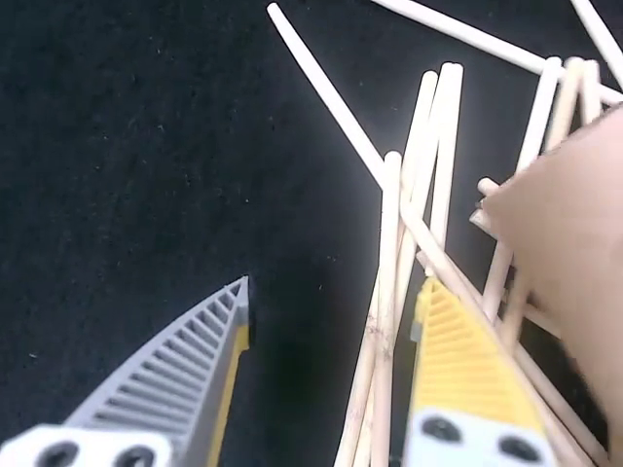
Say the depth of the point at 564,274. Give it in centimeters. ~11 cm
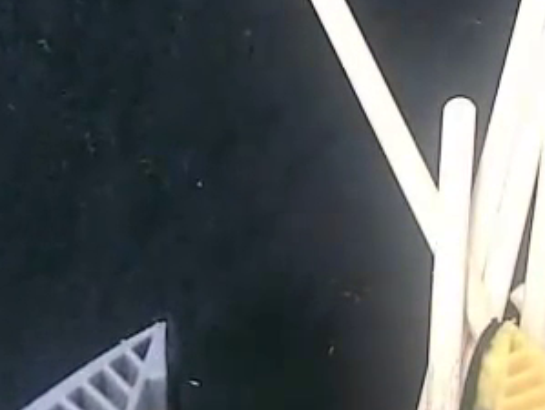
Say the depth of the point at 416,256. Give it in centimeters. ~16 cm
